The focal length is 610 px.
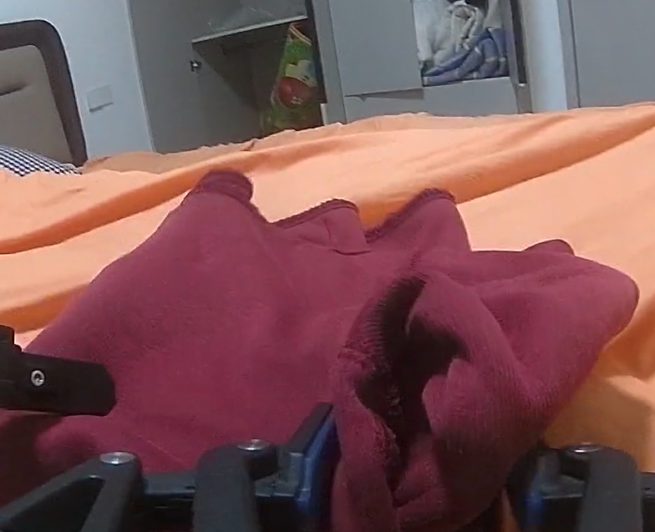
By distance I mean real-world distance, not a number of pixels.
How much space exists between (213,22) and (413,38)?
1267 mm

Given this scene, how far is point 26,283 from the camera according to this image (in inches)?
19.89

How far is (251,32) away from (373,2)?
0.909 m

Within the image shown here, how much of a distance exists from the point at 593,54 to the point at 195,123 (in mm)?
2025

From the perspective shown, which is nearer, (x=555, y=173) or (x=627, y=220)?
(x=627, y=220)

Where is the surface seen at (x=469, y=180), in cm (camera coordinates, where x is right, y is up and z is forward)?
(12.9, 7.9, 57.0)

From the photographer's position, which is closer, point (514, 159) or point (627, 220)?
point (627, 220)

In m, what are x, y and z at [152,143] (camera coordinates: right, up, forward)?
(-0.867, 0.591, 2.988)

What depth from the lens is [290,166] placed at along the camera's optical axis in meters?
0.775

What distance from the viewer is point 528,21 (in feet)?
8.386

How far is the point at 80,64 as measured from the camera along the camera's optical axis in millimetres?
2526

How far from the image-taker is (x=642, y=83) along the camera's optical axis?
2.470 meters

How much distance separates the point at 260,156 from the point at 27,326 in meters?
0.405

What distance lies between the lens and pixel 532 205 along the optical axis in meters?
0.504

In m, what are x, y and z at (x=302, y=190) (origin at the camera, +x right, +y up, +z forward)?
(-0.027, 0.077, 0.646)

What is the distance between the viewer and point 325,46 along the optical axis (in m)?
2.640

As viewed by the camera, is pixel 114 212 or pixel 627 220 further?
pixel 114 212

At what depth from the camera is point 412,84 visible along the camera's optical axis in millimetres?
2828

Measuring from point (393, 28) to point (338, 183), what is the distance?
236.4 centimetres

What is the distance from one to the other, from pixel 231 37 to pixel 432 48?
3.688 feet

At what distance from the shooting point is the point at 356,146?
2.671 feet
